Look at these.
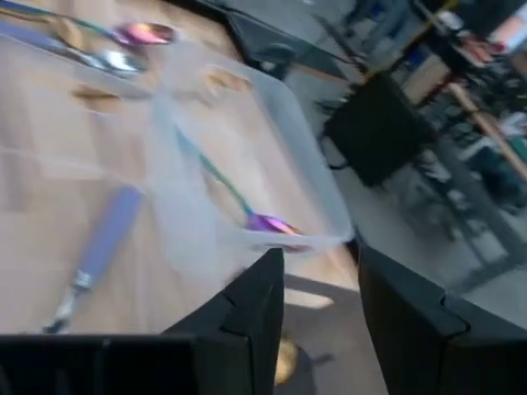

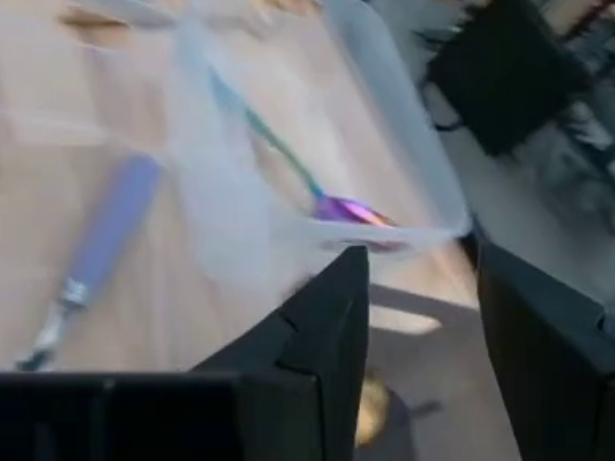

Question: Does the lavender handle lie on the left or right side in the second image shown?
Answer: left

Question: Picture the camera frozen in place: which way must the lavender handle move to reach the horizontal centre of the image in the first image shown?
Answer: right

